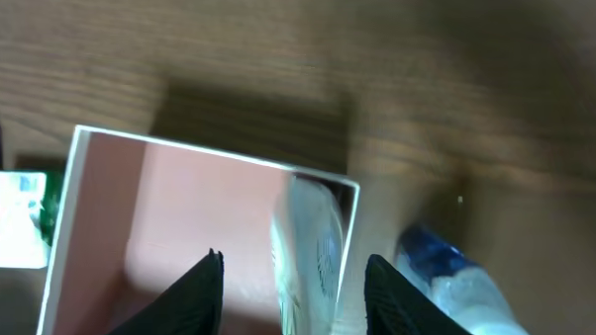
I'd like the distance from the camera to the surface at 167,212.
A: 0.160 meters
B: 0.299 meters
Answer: B
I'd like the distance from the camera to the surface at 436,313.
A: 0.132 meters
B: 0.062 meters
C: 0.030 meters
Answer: B
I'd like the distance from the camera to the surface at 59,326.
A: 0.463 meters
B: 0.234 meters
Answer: B
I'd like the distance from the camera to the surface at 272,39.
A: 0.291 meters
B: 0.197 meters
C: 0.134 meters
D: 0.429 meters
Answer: A
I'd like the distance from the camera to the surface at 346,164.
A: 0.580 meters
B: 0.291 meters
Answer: B
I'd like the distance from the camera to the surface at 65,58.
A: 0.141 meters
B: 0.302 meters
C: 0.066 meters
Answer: B
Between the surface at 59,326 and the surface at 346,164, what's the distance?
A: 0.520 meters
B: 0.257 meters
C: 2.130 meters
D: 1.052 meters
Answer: B
